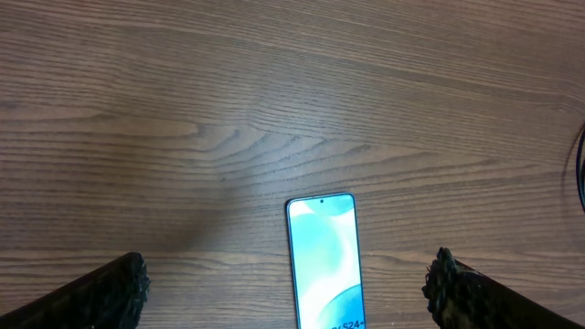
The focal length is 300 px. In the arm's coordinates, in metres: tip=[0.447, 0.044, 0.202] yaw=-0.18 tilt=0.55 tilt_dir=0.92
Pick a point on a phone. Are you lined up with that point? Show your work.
Phone: pixel (322, 217)
Spot straight below the gripper: (234, 204)
Error right in the picture ≈ 0.088 m
Error up in the picture ≈ -0.014 m
Picture right, in the arm's axes = (cos(yaw), sin(yaw)) = (cos(-0.18), sin(-0.18)) = (0.984, -0.179)
Picture up, in the arm's axes = (-sin(yaw), cos(yaw)) = (0.179, 0.984)
Move = error right × picture right + error up × picture up = 0.088 × (0.984, -0.179) + (-0.014) × (0.179, 0.984) = (0.084, -0.030) m
New position = tip + move = (0.447, 0.044) + (0.084, -0.030) = (0.531, 0.014) m
Length of the move = √(0.084² + (-0.030)²) = 0.089 m
Lined up (within 0.02 m)? 0.089 ≥ 0.02, so no
